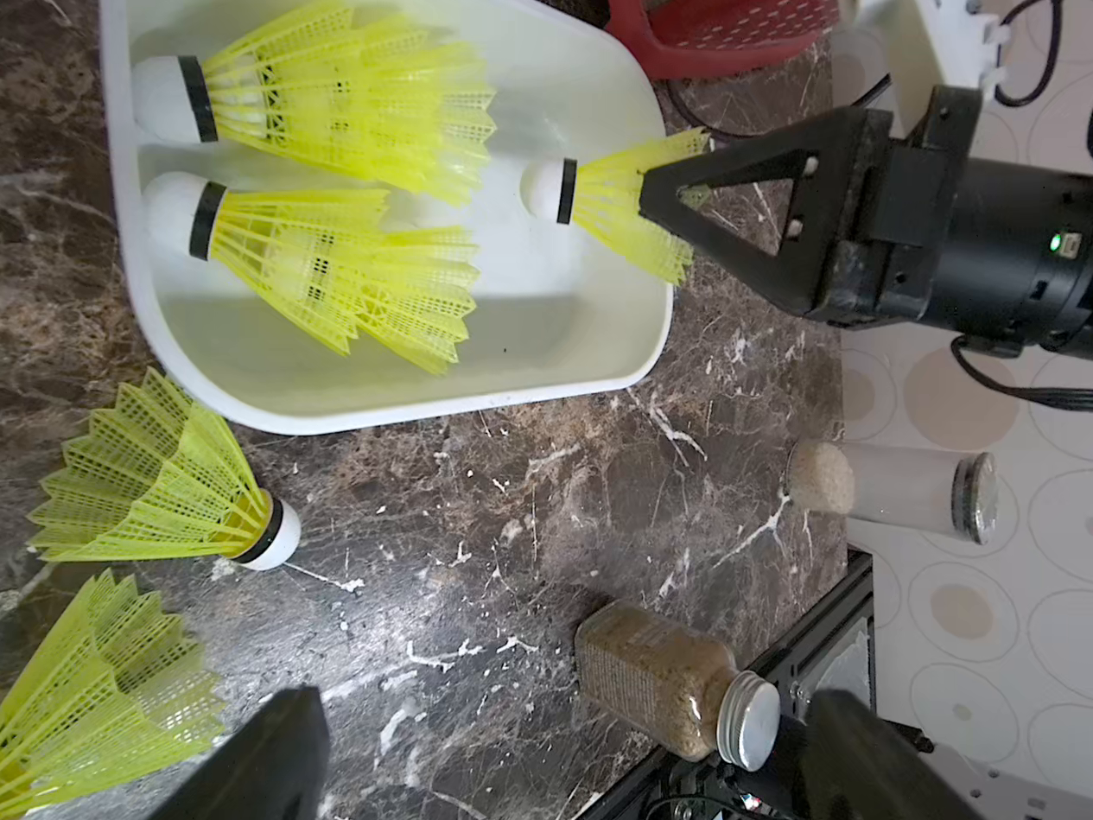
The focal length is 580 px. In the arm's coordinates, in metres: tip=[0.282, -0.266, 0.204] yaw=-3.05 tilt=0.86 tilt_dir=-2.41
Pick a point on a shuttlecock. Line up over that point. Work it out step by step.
Shuttlecock: at (112, 705)
Going straight down, the gripper lands at: (257, 533)
Error right in the picture ≈ -0.045 m
Error up in the picture ≈ -0.035 m
Picture right, in the arm's axes = (cos(yaw), sin(yaw)) = (cos(-3.05), sin(-3.05)) = (-0.996, -0.091)
Picture up, in the arm's axes = (-sin(yaw), cos(yaw)) = (0.091, -0.996)
Move = error right × picture right + error up × picture up = -0.045 × (-0.996, -0.091) + (-0.035) × (0.091, -0.996) = (0.042, 0.039) m
Target = tip + move = (0.282, -0.266) + (0.042, 0.039) = (0.324, -0.227) m
Distance to move = √(0.042² + 0.039²) = 0.057 m
Lined up before the move (within 0.02 m)? 0.057 ≥ 0.02, so no
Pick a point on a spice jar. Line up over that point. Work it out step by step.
Spice jar: at (659, 673)
Going straight down, the gripper lands at: (257, 533)
Error right in the picture ≈ 0.192 m
Error up in the picture ≈ -0.098 m
Picture right, in the arm's axes = (cos(yaw), sin(yaw)) = (cos(-3.05), sin(-3.05)) = (-0.996, -0.091)
Picture up, in the arm's axes = (-sin(yaw), cos(yaw)) = (0.091, -0.996)
Move = error right × picture right + error up × picture up = 0.192 × (-0.996, -0.091) + (-0.098) × (0.091, -0.996) = (-0.200, 0.080) m
Target = tip + move = (0.282, -0.266) + (-0.200, 0.080) = (0.082, -0.186) m
Distance to move = √((-0.200)² + 0.080²) = 0.215 m
Lined up before the move (within 0.02 m)? 0.215 ≥ 0.02, so no
